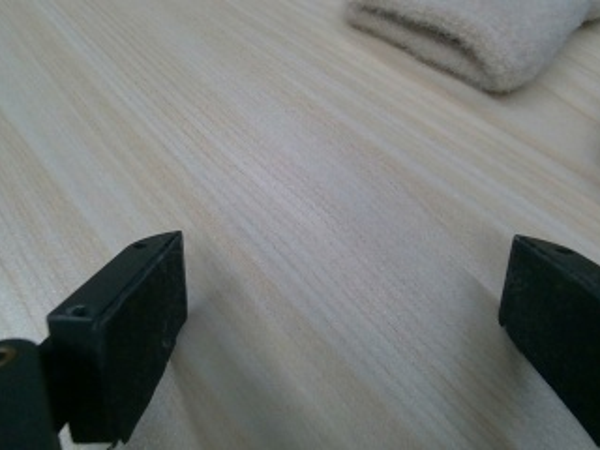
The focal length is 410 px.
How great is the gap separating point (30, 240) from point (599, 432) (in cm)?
13.5

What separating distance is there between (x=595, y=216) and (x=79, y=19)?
19.6cm

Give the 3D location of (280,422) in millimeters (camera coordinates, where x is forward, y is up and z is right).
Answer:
(91, -44, -4)

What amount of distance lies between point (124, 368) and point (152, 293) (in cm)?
1.4

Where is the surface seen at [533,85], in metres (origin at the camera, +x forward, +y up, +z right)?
(0.142, 0.049, 0.082)

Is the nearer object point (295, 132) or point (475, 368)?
point (475, 368)

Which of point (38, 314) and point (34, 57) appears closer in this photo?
point (38, 314)

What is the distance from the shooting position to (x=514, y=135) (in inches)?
5.13

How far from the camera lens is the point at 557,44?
13.7cm

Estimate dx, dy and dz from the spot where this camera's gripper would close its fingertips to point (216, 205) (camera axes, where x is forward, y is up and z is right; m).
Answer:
(0.006, 0.012, -0.034)

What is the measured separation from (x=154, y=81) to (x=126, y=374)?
0.365 feet

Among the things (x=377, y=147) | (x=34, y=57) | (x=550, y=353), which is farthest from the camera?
(x=34, y=57)

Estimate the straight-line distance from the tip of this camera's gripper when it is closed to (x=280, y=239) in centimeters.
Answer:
1.5

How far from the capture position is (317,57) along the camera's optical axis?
14.9 centimetres

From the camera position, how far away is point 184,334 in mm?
101

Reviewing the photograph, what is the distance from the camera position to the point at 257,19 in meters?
0.160

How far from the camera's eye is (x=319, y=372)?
0.096 metres

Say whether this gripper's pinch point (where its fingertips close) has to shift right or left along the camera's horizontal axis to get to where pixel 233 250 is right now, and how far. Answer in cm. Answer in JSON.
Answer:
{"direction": "left", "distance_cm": 2.8}

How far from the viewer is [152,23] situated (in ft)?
0.525

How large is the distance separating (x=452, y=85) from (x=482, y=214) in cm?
5.3

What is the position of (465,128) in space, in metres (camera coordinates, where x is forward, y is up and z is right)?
(0.132, 0.031, 0.054)

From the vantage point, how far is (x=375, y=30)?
15.2cm

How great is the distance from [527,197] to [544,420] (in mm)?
60

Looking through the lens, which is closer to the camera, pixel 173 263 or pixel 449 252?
pixel 173 263

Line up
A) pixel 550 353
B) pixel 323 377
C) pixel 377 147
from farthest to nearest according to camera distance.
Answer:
pixel 377 147
pixel 323 377
pixel 550 353

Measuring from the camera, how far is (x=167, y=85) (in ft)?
0.469

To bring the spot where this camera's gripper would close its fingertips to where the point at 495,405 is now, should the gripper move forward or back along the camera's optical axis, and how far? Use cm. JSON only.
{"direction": "back", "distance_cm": 2.0}
